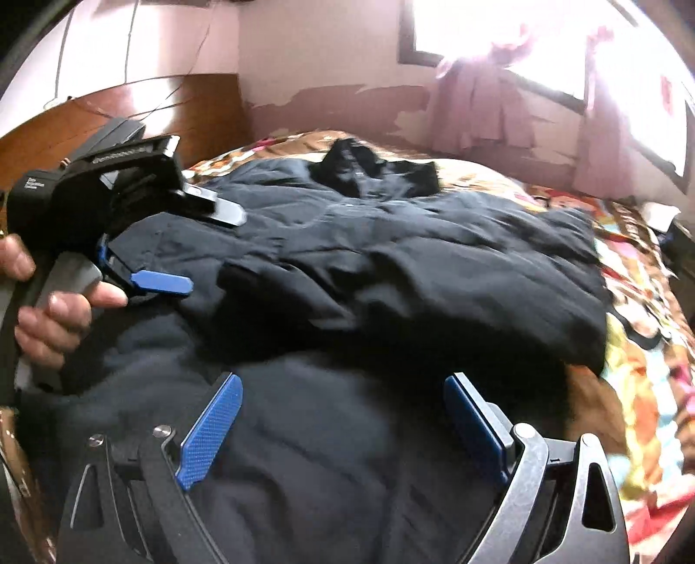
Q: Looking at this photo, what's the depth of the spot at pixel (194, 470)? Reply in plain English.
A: From the lens, the spot at pixel (194, 470) is about 0.062 metres away.
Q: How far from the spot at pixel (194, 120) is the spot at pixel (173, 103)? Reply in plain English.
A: Taking depth into account, the spot at pixel (173, 103) and the spot at pixel (194, 120) are 0.145 metres apart.
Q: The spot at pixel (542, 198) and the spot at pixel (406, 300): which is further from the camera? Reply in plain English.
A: When the spot at pixel (542, 198) and the spot at pixel (406, 300) are compared by camera distance, the farther is the spot at pixel (542, 198).
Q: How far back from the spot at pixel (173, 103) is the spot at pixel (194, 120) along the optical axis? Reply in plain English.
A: How much farther the spot at pixel (194, 120) is than the spot at pixel (173, 103) from the camera: 0.136 metres.
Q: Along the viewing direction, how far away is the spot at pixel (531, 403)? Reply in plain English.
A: The distance between the camera and the spot at pixel (531, 403) comes out to 0.133 metres.
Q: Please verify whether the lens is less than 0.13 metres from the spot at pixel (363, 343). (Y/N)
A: N
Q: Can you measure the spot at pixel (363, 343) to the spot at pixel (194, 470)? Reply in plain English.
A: The estimated distance from the spot at pixel (194, 470) to the spot at pixel (363, 343) is 0.125 metres.
